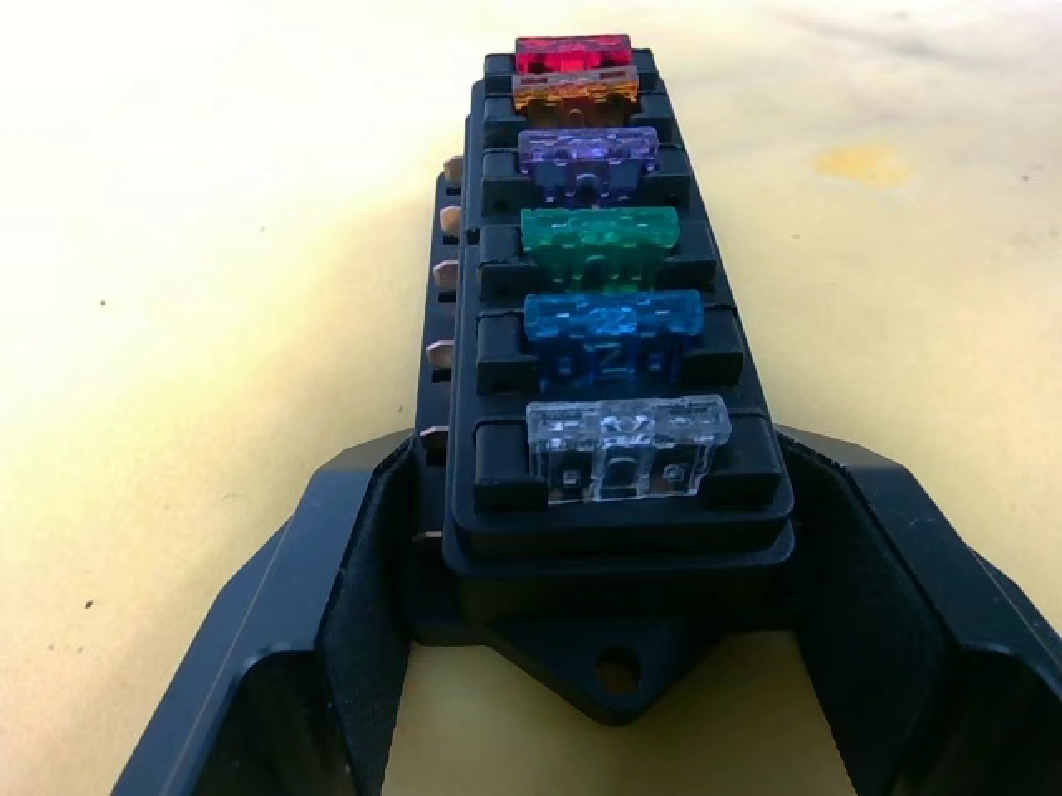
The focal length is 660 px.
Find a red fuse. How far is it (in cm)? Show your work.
Location: (566, 53)
Edge pixels: (516, 56), (629, 51)
Size in pixels = sqrt((629 - 516)^2 + (56 - 51)^2) = 113 px
True size ≈ 2.2 cm
Distance from the camera = focal length * true size / size in pixels = 660 * 2.2 / 113 = 12.8 cm
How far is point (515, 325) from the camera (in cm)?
8.5
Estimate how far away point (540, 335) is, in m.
0.079
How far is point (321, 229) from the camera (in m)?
0.143
